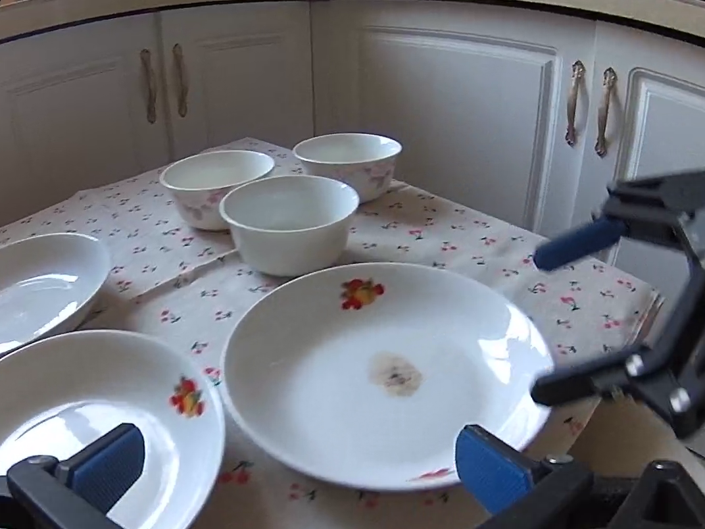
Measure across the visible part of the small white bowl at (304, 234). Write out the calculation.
True span ≈ 8.5 cm
Opposite edges: (229, 225), (349, 225)
Apparent span = 349 − 229 = 120 px
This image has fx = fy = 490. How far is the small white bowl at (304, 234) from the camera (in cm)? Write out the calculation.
Depth = focal length × true span / apparent span = 490 × 8.5 / 120 = 34.7 cm
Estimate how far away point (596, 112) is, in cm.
60.4
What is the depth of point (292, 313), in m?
0.304
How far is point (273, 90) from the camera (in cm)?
97.1
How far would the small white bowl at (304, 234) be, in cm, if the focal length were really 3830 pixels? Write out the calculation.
Depth = focal length × true span / apparent span = 3830 × 8.5 / 120 = 271.3 cm
